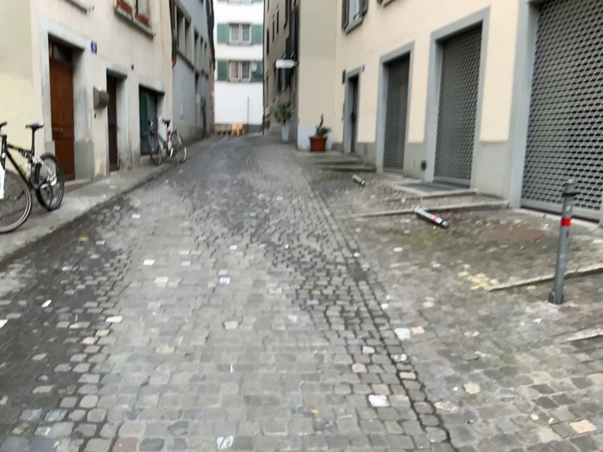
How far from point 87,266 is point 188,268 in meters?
0.85

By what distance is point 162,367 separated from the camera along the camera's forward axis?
8.77 feet

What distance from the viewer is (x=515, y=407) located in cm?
241

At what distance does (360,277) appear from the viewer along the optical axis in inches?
163

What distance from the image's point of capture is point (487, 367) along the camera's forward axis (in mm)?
2758

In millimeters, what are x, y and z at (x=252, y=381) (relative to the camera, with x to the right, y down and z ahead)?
(-227, 790, 2574)

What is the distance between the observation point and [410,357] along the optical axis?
113 inches

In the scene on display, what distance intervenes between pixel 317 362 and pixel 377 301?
101 cm

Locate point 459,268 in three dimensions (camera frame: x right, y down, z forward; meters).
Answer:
(1.36, 0.35, 4.23)

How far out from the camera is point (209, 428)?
86.5 inches

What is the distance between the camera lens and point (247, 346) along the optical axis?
2938 millimetres

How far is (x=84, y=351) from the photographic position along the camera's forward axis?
2.81 m

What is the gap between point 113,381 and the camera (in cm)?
252

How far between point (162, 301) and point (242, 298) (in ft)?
1.82

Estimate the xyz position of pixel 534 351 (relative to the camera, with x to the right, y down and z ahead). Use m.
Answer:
(1.37, 0.72, 2.91)

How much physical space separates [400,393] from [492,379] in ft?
1.70

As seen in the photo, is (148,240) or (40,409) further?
(148,240)

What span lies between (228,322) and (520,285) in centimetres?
219

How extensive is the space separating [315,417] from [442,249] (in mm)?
2845
